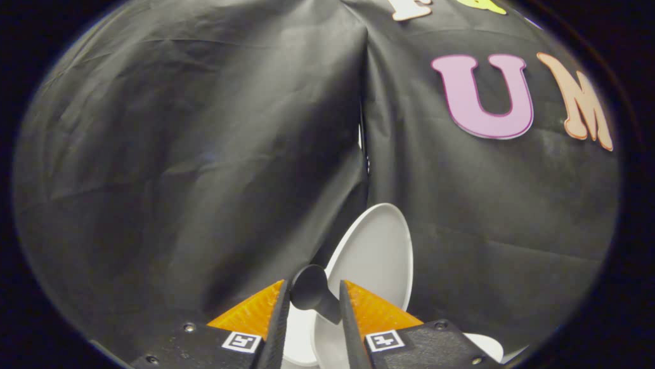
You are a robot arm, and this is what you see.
Can you tell how far pixel <458, 206> is from the camera?
A. 429 millimeters B. 1840 millimeters C. 3808 millimeters D. 889 millimeters
Answer: A. 429 millimeters
Of pixel <167, 207> and pixel <282, 235>, which sits deeper in the scene?
A. pixel <282, 235> B. pixel <167, 207>
Answer: A. pixel <282, 235>
What distance separates pixel <329, 155> from the camera?
A. 195 millimeters B. 308 millimeters C. 488 millimeters
Answer: C. 488 millimeters
Where along the depth axis is pixel <436, 253>, counting from the camera?
A. 454 millimeters B. 293 millimeters
Answer: A. 454 millimeters
How far is pixel <459, 254> from where the picture was taken?
A. 257 millimeters B. 672 millimeters C. 416 millimeters
Answer: C. 416 millimeters
So how far away from us is pixel <290, 211> in this picture?
A. 273 millimeters B. 643 millimeters C. 178 millimeters D. 419 millimeters
Answer: D. 419 millimeters
Please compute the straight-line distance between pixel <459, 254> and pixel <436, 253>.
A. 148 millimeters B. 66 millimeters C. 99 millimeters
Answer: B. 66 millimeters
